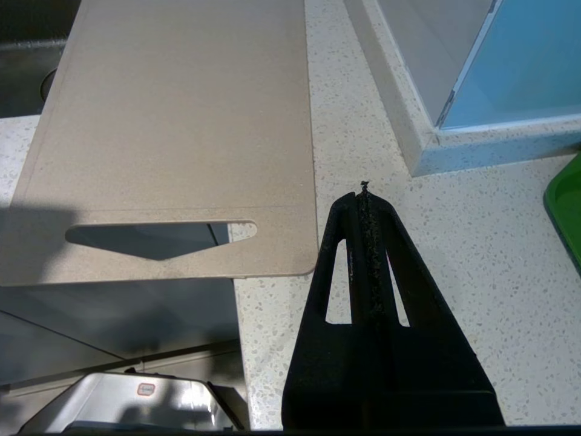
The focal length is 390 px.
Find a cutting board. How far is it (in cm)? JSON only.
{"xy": [177, 115], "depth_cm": 38.0}
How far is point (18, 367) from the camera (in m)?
0.87
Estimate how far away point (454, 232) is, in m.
0.34
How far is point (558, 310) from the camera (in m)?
0.31
